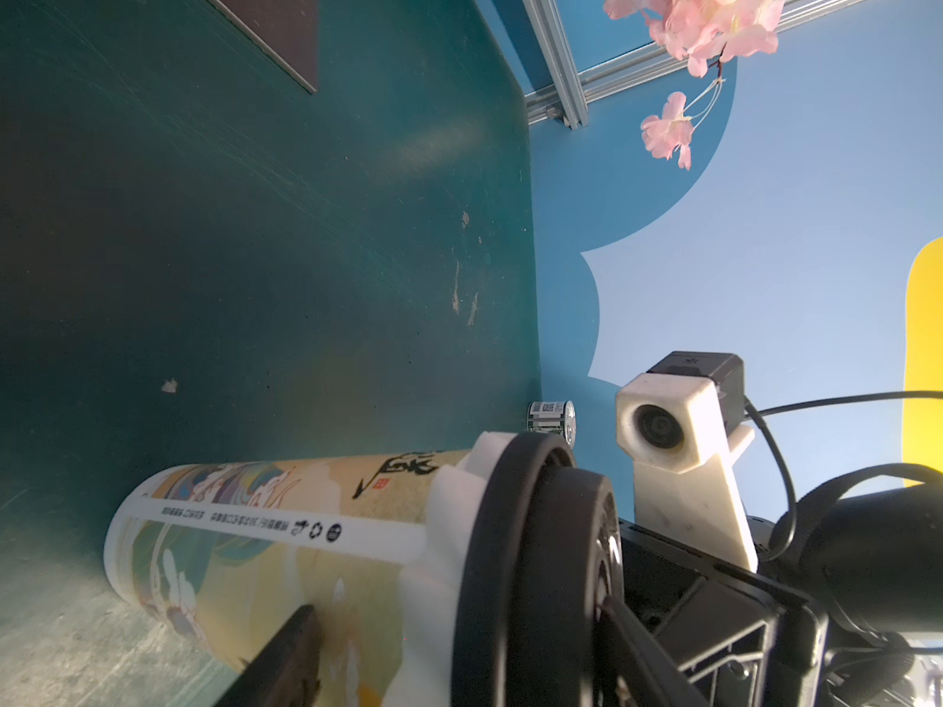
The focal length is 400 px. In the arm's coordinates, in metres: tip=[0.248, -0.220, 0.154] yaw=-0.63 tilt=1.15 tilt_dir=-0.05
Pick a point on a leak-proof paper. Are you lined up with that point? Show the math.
Leak-proof paper: at (449, 496)
Spot straight below the gripper: (149, 509)
Gap right in the picture ≈ -0.010 m (measured in the arm's xy plane; from this camera angle, the point appears right of the landing spot)
Gap up in the picture ≈ 0.024 m
Picture right, in the arm's axes = (cos(yaw), sin(yaw)) = (cos(-0.63), sin(-0.63)) = (0.808, -0.589)
Picture up, in the arm's axes = (-sin(yaw), cos(yaw)) = (0.589, 0.808)
Move = gap right · picture right + gap up · picture up = -0.010 · (0.808, -0.589) + 0.024 · (0.589, 0.808) = (0.006, 0.025) m
Target = tip + move = (0.248, -0.220) + (0.006, 0.025) = (0.254, -0.195) m
Length of the move = √(0.006² + 0.025²) = 0.026 m
Lined up (within 0.02 m)? 0.026 ≥ 0.02, so no
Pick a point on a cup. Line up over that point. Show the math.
Cup: at (264, 552)
Spot straight below the gripper: (149, 509)
Gap right in the picture ≈ -0.017 m (measured in the arm's xy plane; from this camera angle, the point appears right of the landing spot)
Gap up in the picture ≈ 0.006 m (measured in the arm's xy plane; from this camera angle, the point appears below the landing spot)
Picture right, in the arm's axes = (cos(yaw), sin(yaw)) = (cos(-0.63), sin(-0.63)) = (0.808, -0.589)
Picture up, in the arm's axes = (-sin(yaw), cos(yaw)) = (0.589, 0.808)
Move = gap right · picture right + gap up · picture up = -0.017 · (0.808, -0.589) + 0.006 · (0.589, 0.808) = (-0.010, 0.015) m
Target = tip + move = (0.248, -0.220) + (-0.010, 0.015) = (0.238, -0.205) m
Length of the move = √((-0.010)² + 0.015²) = 0.018 m
Lined up already (within 0.02 m)? 0.018 < 0.02, so yes
